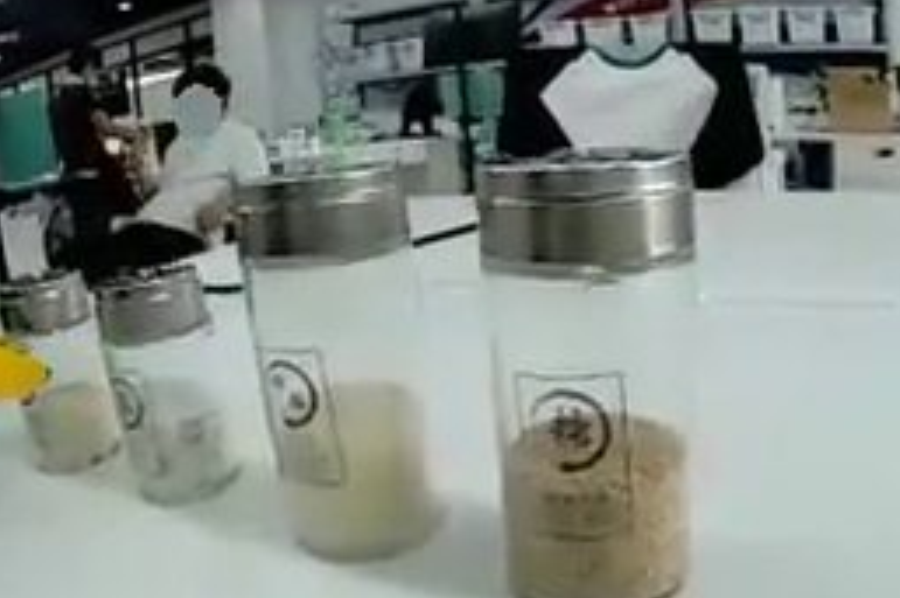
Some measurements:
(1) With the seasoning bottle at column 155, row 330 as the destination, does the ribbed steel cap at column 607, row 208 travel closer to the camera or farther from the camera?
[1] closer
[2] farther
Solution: 2
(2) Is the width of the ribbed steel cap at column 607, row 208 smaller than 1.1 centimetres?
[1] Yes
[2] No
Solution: 2
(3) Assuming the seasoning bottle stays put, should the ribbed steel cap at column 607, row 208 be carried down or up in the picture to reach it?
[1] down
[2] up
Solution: 1
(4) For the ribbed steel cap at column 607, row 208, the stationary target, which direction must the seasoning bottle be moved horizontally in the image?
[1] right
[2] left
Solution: 1
